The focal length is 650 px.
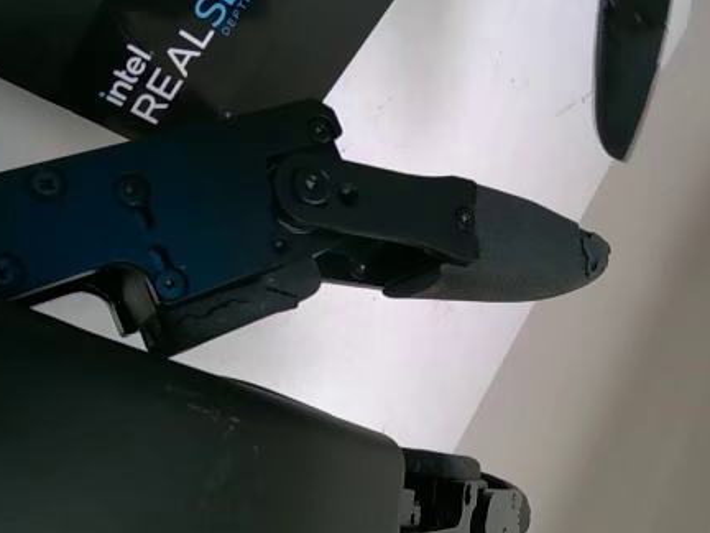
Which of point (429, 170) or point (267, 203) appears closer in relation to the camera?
point (267, 203)

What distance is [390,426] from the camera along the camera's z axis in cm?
52.3

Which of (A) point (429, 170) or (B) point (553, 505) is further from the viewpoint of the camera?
(B) point (553, 505)

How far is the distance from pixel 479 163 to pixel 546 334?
1.740 ft

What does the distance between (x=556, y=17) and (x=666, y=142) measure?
2.286ft

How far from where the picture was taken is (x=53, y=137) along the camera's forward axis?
0.673ft

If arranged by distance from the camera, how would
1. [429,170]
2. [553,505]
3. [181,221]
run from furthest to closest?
[553,505], [429,170], [181,221]

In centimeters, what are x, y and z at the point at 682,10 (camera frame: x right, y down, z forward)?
(44.0, -34.3, 86.3)

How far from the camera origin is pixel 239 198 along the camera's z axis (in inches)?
3.43

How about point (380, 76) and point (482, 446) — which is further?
point (482, 446)

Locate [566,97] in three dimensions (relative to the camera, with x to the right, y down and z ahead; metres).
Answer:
(0.193, -0.154, 0.590)

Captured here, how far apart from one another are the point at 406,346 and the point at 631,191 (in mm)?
724

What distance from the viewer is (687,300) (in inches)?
38.56

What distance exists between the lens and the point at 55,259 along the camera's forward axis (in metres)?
0.074

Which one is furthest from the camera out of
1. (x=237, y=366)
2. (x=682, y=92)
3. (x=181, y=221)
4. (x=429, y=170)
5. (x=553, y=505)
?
(x=682, y=92)

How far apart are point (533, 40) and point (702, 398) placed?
2.129 ft

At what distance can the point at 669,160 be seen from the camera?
1.080m

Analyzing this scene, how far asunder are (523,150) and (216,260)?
501mm

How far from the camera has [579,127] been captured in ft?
2.146

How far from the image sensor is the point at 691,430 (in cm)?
87.3

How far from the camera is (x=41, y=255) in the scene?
0.241ft

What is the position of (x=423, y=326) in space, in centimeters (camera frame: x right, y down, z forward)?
(5.3, 4.7, 50.4)

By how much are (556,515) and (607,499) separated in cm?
7.2
